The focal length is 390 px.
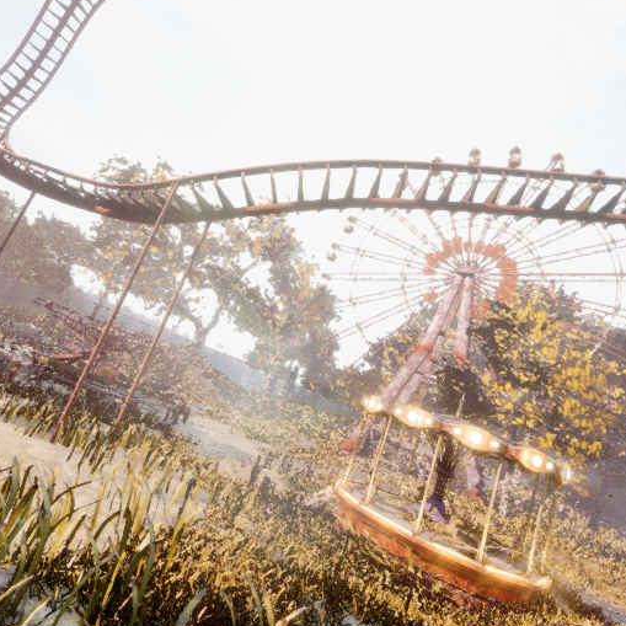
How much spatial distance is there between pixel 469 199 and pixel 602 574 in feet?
93.1

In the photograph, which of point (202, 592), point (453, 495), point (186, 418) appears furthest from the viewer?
point (453, 495)

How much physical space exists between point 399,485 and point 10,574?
3920 centimetres

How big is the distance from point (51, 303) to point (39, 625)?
72.0ft

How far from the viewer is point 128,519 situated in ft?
13.8

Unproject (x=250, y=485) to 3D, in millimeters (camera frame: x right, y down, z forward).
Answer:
(-2656, 7109, 16564)

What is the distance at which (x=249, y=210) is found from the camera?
13.5 m

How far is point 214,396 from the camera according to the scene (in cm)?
5315

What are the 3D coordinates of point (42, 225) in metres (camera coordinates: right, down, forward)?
(-49.75, -16.14, 68.72)

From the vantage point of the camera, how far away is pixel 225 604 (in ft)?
17.4

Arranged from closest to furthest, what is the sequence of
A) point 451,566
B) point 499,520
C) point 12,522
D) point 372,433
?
point 12,522, point 451,566, point 499,520, point 372,433

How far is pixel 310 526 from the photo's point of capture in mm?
15005

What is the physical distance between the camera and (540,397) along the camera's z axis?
37008mm

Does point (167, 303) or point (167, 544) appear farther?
point (167, 303)

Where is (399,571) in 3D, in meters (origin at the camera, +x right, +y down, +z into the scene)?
(2.58, 7.83, 12.53)

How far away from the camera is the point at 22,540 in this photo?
136 inches

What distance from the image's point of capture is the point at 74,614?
13.0 feet

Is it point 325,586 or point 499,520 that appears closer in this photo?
point 325,586

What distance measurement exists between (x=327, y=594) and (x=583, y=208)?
15.6 meters

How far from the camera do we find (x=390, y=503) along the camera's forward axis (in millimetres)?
17647

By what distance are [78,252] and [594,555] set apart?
267 ft

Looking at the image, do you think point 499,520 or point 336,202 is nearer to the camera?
point 336,202

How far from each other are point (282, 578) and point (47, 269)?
78513 millimetres
